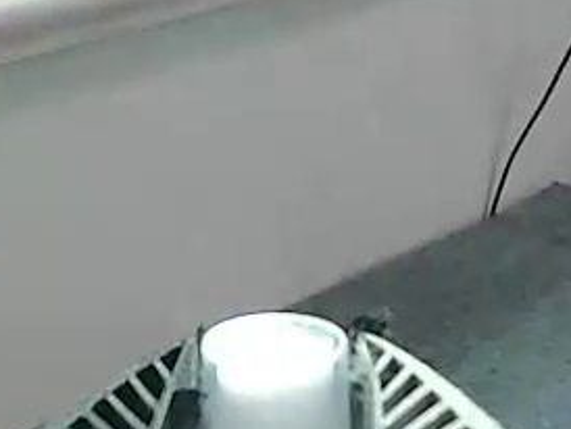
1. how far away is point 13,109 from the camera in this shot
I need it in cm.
Point 13,109 sits about 45.9 cm away.
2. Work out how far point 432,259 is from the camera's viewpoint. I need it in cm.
Roughly 70.3 cm from the viewpoint.
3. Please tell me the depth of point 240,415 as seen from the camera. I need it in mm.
The camera is 122 mm from point 240,415.
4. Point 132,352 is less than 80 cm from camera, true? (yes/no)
Yes
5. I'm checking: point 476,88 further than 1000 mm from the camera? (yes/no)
No
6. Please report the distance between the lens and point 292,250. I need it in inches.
That's 24.8 in.
